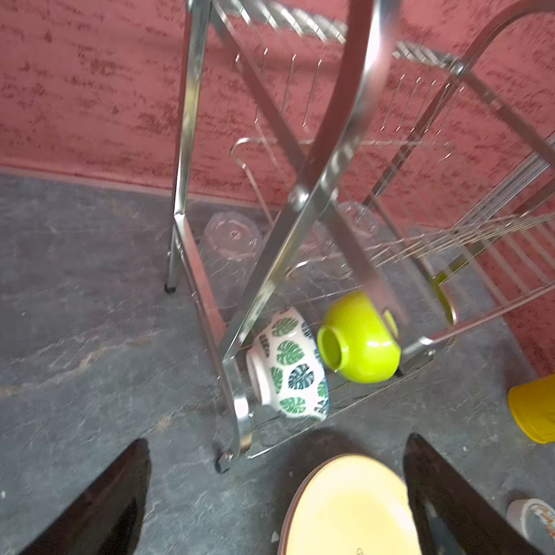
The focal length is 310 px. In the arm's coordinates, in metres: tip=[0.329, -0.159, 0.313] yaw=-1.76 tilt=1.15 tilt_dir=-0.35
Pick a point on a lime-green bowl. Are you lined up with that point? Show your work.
Lime-green bowl: pixel (359, 348)
Spot straight below the gripper: (172, 511)
Gap right in the image ~ 0.168 m
Gap up in the image ~ 0.138 m
Image right, in the arm's axes = (cos(yaw), sin(yaw)) = (cos(-1.76), sin(-1.76)) = (-0.188, -0.982)
Image up, in the arm's axes = (-sin(yaw), cos(yaw)) = (0.982, -0.188)
Move = gap right * image right + gap up * image up = 0.168 * (-0.188, -0.982) + 0.138 * (0.982, -0.188) = (0.104, -0.191) m
Goal = tip + move = (0.329, -0.159) + (0.104, -0.191) = (0.433, -0.350) m
Distance to move = sqrt(0.104**2 + (-0.191)**2) = 0.217 m
Lined up (within 0.02 m)? 0.217 >= 0.02, so no
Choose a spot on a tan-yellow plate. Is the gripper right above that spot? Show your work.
Tan-yellow plate: pixel (349, 515)
Spot straight below the gripper: (172, 511)
Gap right in the image ~ 0.189 m
Gap up in the image ~ -0.004 m
Image right, in the arm's axes = (cos(yaw), sin(yaw)) = (cos(-1.76), sin(-1.76)) = (-0.188, -0.982)
Image up, in the arm's axes = (-sin(yaw), cos(yaw)) = (0.982, -0.188)
Move = gap right * image right + gap up * image up = 0.189 * (-0.188, -0.982) + (-0.004) * (0.982, -0.188) = (-0.039, -0.185) m
Goal = tip + move = (0.329, -0.159) + (-0.039, -0.185) = (0.290, -0.344) m
Distance to move = sqrt((-0.039)**2 + (-0.185)**2) = 0.189 m
Lined up (within 0.02 m)? 0.189 >= 0.02, so no
